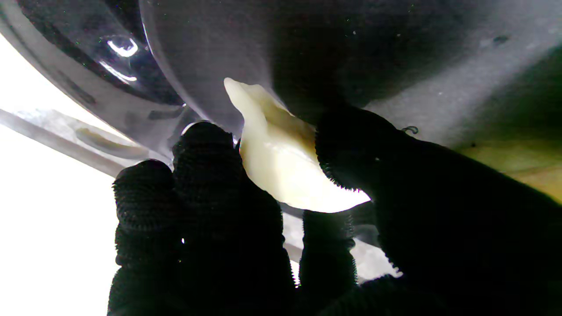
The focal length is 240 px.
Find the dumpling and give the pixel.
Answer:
[281,163]

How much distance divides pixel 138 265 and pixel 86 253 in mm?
357

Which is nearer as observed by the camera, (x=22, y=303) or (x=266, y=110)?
(x=266, y=110)

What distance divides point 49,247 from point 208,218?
0.407 m

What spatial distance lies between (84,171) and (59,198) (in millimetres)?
51

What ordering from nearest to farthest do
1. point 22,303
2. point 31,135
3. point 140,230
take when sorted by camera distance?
point 140,230 < point 22,303 < point 31,135

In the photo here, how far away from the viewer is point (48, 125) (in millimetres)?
386

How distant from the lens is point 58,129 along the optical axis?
0.387 metres

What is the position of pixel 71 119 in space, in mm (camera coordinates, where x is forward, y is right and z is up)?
(394, -334, 66)

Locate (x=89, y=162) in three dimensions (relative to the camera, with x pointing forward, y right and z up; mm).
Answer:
(382, -295, -5)

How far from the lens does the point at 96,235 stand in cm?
35.7

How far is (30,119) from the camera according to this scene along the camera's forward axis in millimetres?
382

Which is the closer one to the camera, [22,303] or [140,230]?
[140,230]

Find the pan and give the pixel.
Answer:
(308, 40)

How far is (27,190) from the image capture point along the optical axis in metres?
0.356

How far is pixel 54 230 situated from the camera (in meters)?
0.349

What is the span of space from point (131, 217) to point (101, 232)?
0.353m

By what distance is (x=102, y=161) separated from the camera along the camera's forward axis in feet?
1.269

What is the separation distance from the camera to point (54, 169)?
0.370 metres
